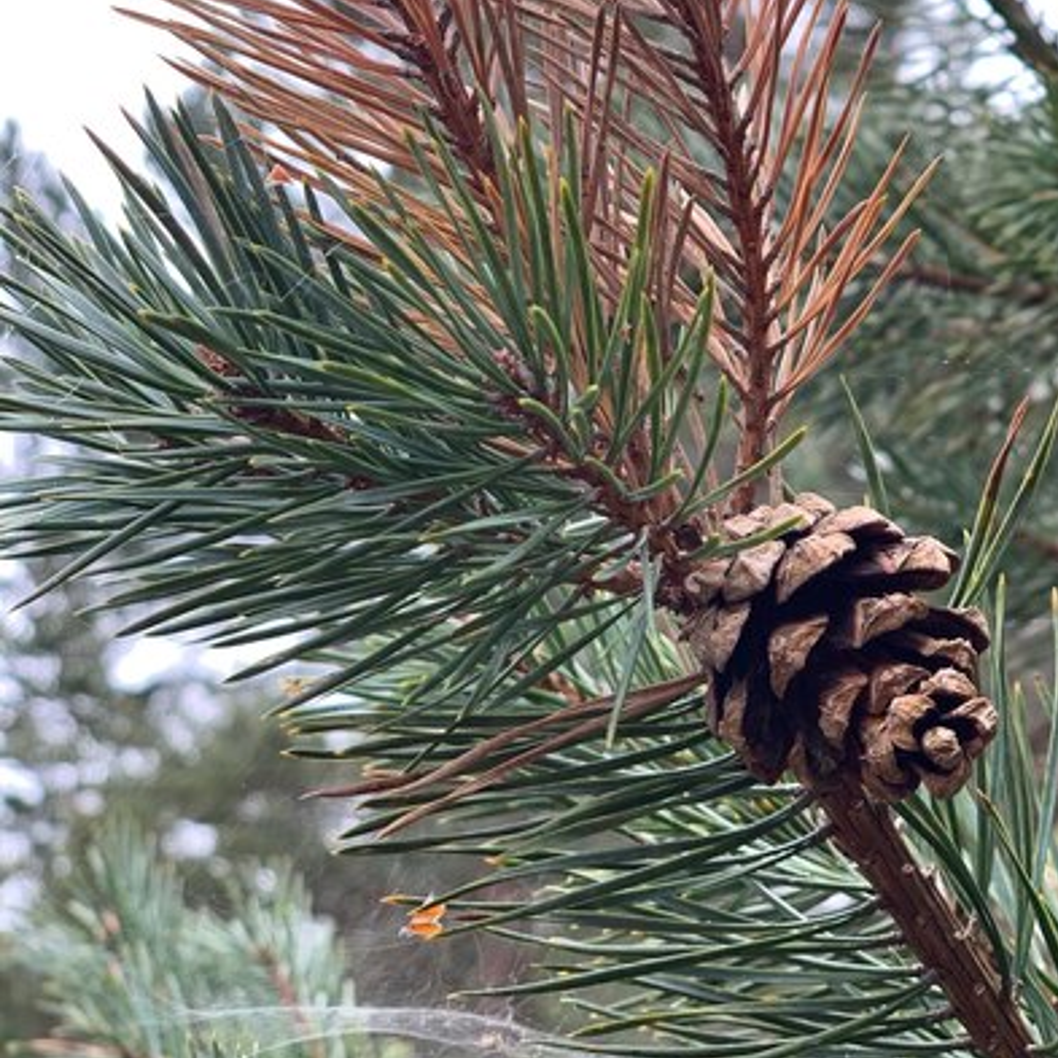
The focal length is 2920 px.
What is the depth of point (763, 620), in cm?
36.8
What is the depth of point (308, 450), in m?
0.36
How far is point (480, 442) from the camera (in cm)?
37.0
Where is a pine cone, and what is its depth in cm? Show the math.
Pixel: (838, 652)
Endpoints: (725, 534), (967, 776)
Apparent span = √((967 - 725)² + (776 - 534)²) = 342 px
Actual span ≈ 4.3 cm
Depth = focal length × actual span / apparent span = 2920 × 4.3 / 342 = 36.7 cm
